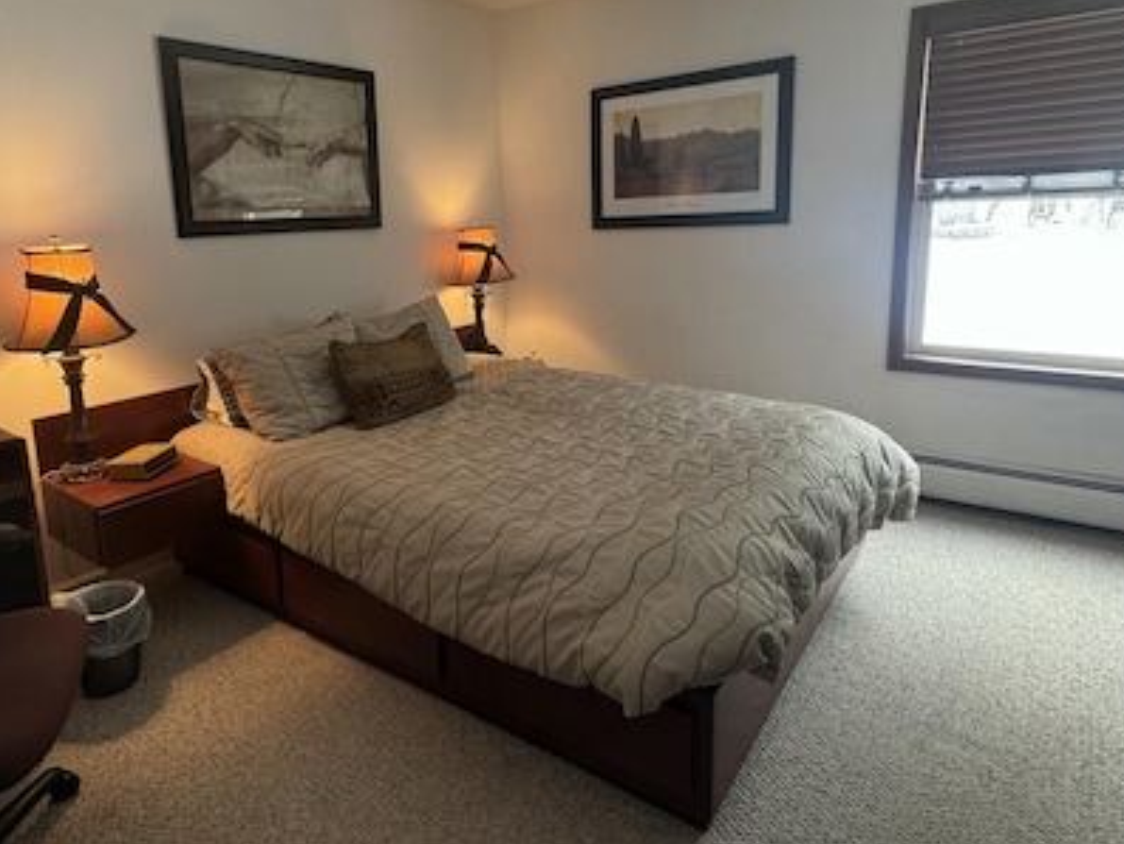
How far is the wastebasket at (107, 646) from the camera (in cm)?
206.6
